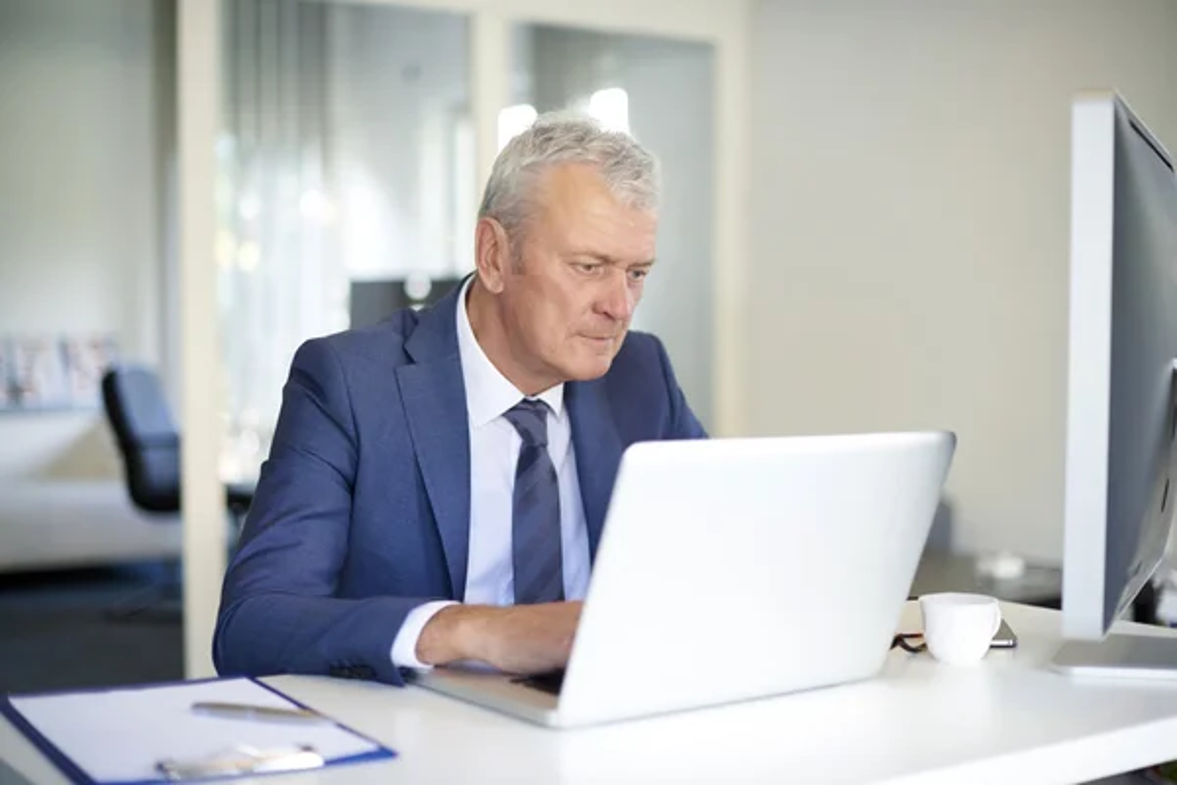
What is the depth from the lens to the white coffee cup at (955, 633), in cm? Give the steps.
Opposite edges: (921, 618), (1001, 618)
Real size parallel to the image plane ≈ 8.9 cm
Size in pixels = 1001 - 921 = 80 px
Focal length ≈ 1560 px
Distance = focal length · real size / size in pixels = 1560 · 8.9 / 80 = 173.6 cm
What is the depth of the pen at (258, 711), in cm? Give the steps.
Opposite edges: (191, 706), (325, 718)
Real size parallel to the image plane ≈ 12.3 cm
Size in pixels = √((325 - 191)² + (718 - 706)²) = 135 px
Distance = focal length · real size / size in pixels = 1560 · 12.3 / 135 = 142.1 cm
